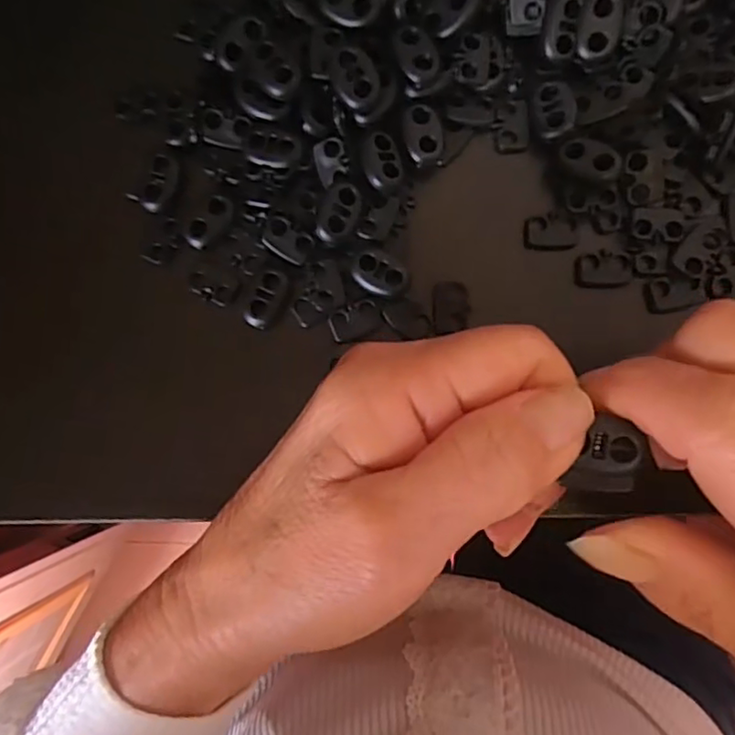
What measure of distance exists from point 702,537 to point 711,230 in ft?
0.381

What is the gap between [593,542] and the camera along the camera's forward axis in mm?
138

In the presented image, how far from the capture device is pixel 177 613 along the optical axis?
153mm

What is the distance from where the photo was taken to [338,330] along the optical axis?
0.687ft

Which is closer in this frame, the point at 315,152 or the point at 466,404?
the point at 466,404

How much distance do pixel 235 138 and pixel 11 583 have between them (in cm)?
51.2

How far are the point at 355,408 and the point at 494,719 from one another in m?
0.201

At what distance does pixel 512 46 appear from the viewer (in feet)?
0.716

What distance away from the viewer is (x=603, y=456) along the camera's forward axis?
14.4 centimetres

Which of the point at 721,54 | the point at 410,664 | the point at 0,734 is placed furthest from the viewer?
the point at 410,664

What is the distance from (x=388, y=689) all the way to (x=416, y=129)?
239 millimetres

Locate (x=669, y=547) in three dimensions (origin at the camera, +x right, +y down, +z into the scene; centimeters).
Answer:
(6.7, 4.0, 13.8)

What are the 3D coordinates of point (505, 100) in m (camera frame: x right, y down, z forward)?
(0.048, -0.093, 0.215)

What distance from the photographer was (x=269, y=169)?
0.206m

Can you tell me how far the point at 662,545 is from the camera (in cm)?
13.8

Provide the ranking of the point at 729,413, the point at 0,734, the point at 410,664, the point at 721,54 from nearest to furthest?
the point at 729,413 < the point at 0,734 < the point at 721,54 < the point at 410,664

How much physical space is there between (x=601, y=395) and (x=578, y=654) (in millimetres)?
224

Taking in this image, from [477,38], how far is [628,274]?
0.096 m

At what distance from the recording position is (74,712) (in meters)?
0.158

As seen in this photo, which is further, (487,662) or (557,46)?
(487,662)

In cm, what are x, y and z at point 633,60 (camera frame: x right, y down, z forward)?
(8.9, -10.3, 21.1)

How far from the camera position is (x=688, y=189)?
212 mm

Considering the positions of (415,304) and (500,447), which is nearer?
(500,447)
